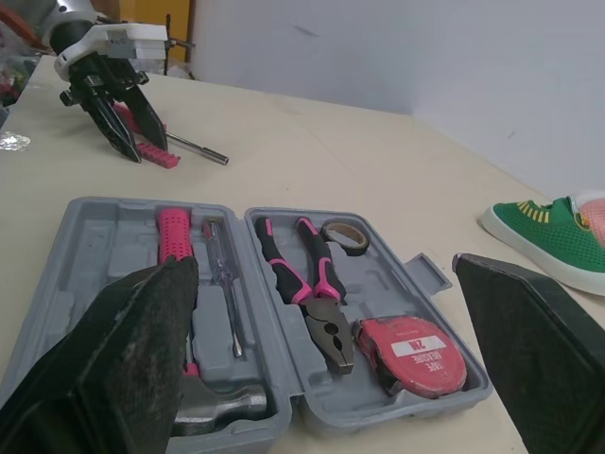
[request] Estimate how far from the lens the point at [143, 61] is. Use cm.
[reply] Depth: 31.4cm.
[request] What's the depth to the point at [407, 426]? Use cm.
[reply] Depth: 20.0cm.
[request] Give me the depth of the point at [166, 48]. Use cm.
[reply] It's about 31.3cm away.
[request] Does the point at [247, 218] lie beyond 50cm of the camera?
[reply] no
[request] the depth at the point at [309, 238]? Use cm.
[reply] It's about 30.4cm away.
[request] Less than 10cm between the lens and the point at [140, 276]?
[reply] yes
